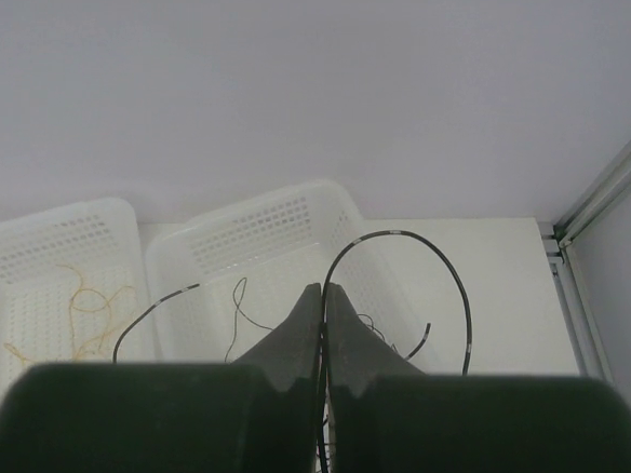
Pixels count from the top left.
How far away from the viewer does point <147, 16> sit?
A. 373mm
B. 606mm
A
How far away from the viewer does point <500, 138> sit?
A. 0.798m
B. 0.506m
B
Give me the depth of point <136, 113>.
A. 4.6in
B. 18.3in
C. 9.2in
B
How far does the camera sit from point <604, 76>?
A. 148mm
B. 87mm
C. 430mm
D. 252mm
C
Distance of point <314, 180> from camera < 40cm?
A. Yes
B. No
B
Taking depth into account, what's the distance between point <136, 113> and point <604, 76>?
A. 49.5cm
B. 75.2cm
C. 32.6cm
A
